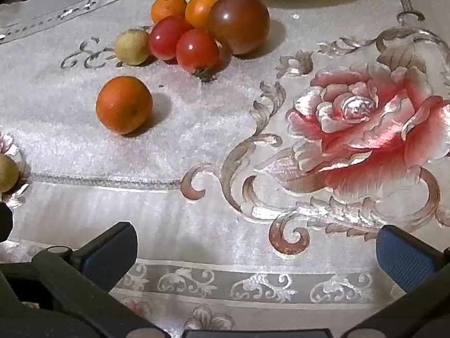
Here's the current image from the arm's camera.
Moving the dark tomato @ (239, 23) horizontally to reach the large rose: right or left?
right

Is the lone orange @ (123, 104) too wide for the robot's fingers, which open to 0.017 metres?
yes

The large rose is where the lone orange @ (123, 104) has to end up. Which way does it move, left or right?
right

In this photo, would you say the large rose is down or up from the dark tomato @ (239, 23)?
down

